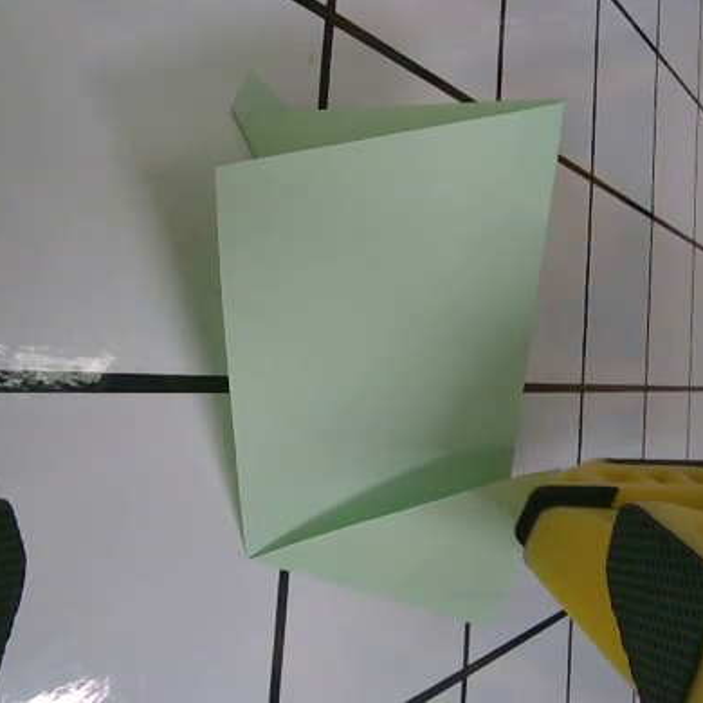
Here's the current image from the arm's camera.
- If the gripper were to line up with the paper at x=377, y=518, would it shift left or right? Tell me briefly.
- Right.
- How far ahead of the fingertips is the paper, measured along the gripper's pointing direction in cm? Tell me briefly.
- About 8 centimetres along the axis.
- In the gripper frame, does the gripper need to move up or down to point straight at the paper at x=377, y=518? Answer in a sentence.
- You'd move down.
